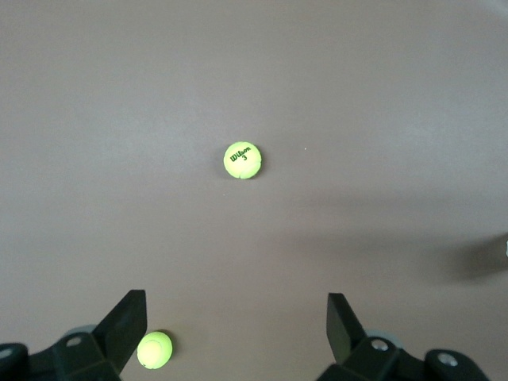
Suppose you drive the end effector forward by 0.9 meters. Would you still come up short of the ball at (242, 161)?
No
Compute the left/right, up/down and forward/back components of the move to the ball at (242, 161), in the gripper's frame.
Left: 0.015 meters, then up: 0.086 meters, then forward: 0.388 meters
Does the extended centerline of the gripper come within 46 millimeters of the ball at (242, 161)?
No
